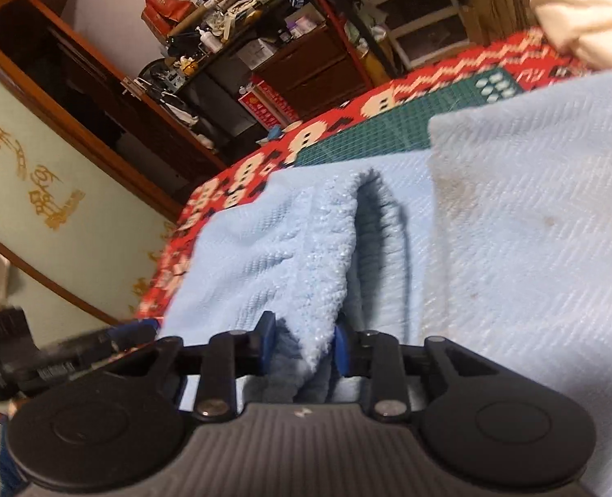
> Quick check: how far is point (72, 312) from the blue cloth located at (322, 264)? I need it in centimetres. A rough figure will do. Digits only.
142
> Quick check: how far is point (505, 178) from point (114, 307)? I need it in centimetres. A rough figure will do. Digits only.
154
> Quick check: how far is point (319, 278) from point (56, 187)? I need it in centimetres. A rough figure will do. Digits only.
156
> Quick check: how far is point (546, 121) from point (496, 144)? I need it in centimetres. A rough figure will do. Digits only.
4
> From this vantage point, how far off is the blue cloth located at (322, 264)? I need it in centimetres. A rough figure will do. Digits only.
15
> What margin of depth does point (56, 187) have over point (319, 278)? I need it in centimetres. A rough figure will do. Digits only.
93
